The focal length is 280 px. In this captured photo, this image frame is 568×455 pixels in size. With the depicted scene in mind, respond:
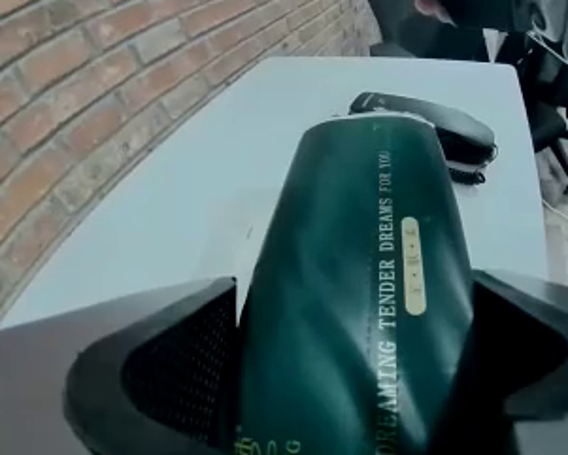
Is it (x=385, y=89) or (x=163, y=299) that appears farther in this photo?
(x=385, y=89)

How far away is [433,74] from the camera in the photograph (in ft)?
1.347

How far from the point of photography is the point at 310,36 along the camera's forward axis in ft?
2.641

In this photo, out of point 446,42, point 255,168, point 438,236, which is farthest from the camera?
point 446,42

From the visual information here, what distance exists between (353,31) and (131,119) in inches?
43.02

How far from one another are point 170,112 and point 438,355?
57.1 cm

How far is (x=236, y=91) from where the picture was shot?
1.859 feet

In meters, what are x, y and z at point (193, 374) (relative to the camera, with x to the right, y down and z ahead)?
(-0.029, 0.046, 0.090)

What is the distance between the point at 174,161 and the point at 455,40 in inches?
41.40

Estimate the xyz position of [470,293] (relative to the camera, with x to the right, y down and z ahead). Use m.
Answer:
(0.058, 0.025, 0.081)

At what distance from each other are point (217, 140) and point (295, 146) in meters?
0.147

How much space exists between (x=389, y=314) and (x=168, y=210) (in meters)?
0.371

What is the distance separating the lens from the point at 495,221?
0.239m

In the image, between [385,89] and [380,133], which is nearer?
[380,133]

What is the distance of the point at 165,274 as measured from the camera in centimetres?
33.5

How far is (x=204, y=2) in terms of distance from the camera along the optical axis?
47.0 centimetres

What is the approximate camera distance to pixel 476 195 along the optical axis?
0.262m

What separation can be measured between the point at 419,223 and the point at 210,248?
0.280 metres

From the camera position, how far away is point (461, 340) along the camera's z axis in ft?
0.243

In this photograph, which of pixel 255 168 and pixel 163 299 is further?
pixel 255 168

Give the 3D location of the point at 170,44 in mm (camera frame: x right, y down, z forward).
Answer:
(-230, -322, 457)

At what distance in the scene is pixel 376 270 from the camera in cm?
8.7

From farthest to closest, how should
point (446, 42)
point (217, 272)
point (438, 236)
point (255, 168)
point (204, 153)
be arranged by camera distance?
point (446, 42)
point (204, 153)
point (255, 168)
point (217, 272)
point (438, 236)
